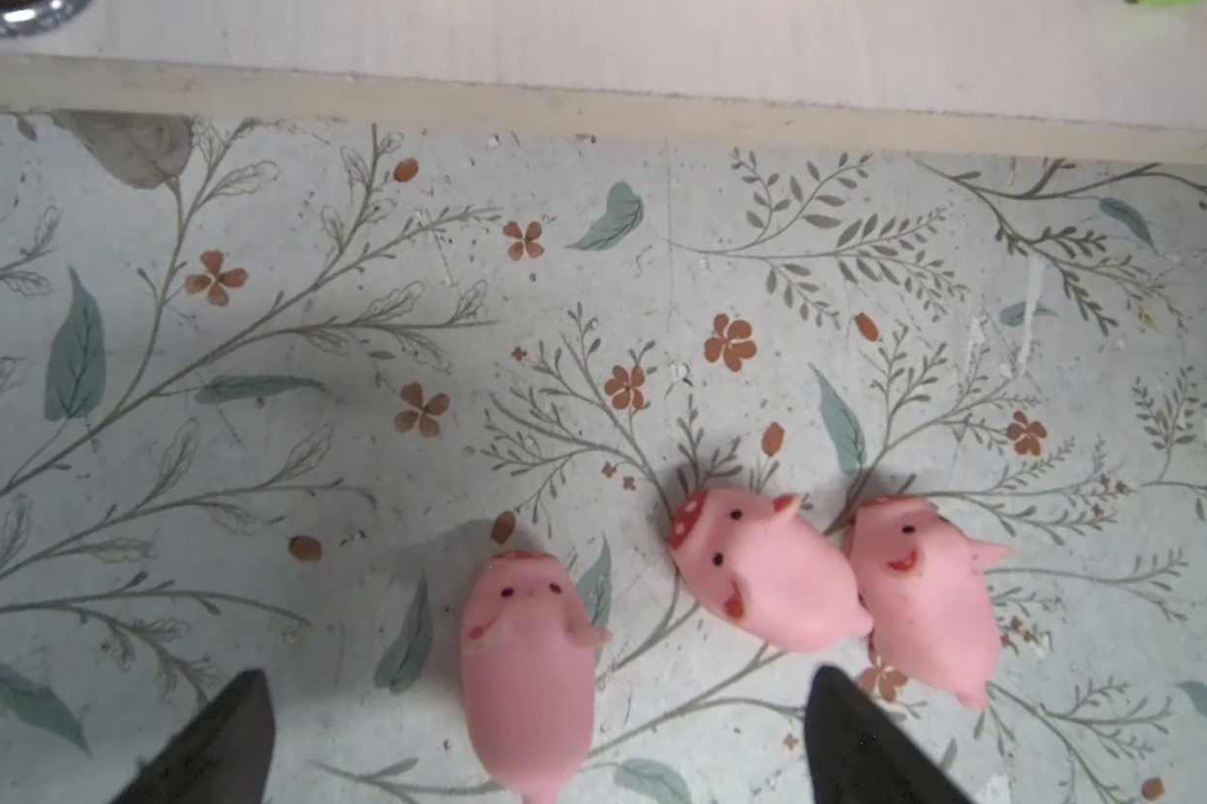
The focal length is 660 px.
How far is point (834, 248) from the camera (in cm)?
21.4
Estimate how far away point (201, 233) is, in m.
0.174
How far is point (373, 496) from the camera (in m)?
0.169
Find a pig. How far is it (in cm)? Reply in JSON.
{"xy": [527, 634], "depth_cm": 14.4}
